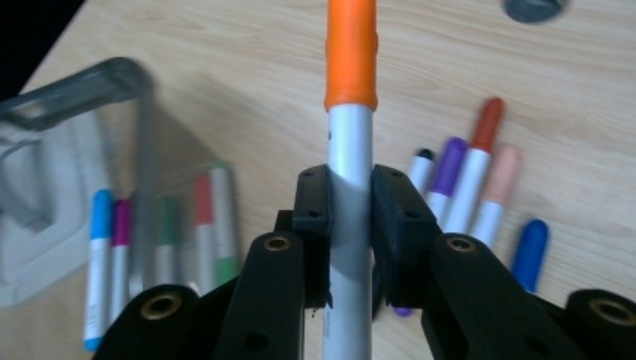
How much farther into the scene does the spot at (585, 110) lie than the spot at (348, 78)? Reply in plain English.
The gap is 133 millimeters.
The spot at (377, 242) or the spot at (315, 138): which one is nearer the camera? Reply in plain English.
The spot at (377, 242) is closest.
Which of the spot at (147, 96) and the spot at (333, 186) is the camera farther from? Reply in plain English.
The spot at (147, 96), I'd say.
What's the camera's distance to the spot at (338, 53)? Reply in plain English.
Estimated at 109 millimeters.
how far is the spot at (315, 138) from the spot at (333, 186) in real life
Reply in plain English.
About 196 millimeters, straight-line.
